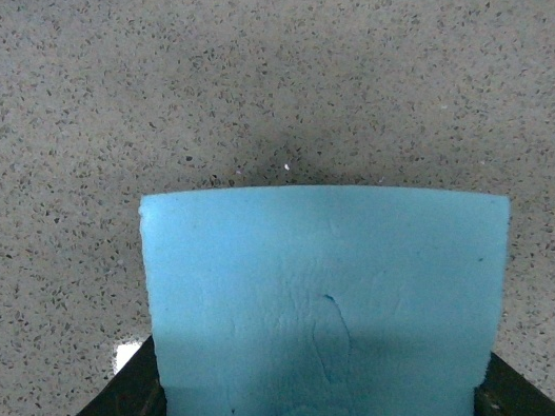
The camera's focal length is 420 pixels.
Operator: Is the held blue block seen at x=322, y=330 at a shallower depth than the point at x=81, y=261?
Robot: yes
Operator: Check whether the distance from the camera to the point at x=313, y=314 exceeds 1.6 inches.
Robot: yes
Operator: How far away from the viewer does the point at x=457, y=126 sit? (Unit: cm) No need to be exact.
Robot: 22 centimetres
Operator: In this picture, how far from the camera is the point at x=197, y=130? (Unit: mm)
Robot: 209 millimetres
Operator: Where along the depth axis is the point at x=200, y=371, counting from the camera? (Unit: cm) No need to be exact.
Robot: 7 centimetres
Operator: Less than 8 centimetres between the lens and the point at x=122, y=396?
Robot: yes
